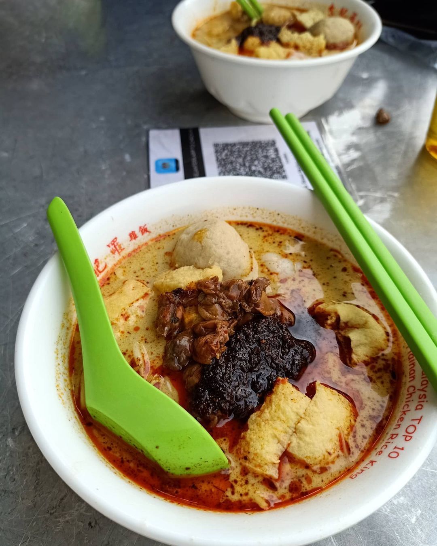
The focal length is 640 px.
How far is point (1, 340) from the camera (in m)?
0.368
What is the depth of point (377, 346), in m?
0.309
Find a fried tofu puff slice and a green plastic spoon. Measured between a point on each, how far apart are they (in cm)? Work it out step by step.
Fried tofu puff slice: at (272, 429), depth ≈ 28.1 cm
Green plastic spoon: at (121, 380), depth ≈ 27.9 cm
Offset across the image ≈ 6.9 cm
Depth offset = 28.1 - 27.9 = 0.2 cm
Total distance = √(offset across the image² + depth offset²) = √(6.9² + 0.2²) = 6.9 cm
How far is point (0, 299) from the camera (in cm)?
39.2
